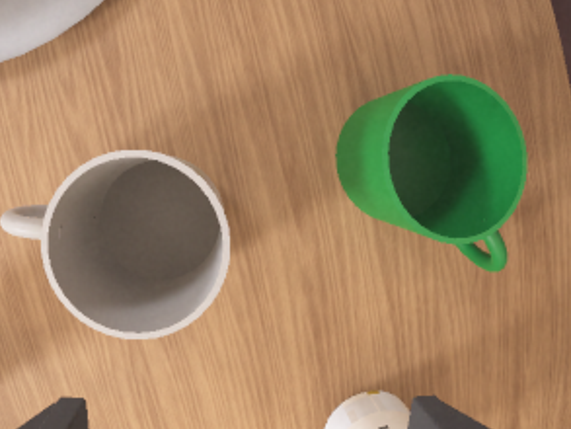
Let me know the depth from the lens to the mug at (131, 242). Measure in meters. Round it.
Roughly 0.29 m from the viewpoint.
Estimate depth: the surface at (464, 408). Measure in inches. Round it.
Depth: 13 in.
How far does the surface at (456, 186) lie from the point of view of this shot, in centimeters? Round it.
30 cm or so.
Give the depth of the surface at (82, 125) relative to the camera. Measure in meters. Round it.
0.28 m, roughly.
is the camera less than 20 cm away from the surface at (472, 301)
No
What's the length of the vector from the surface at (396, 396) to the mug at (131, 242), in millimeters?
Around 212 mm, point to point.
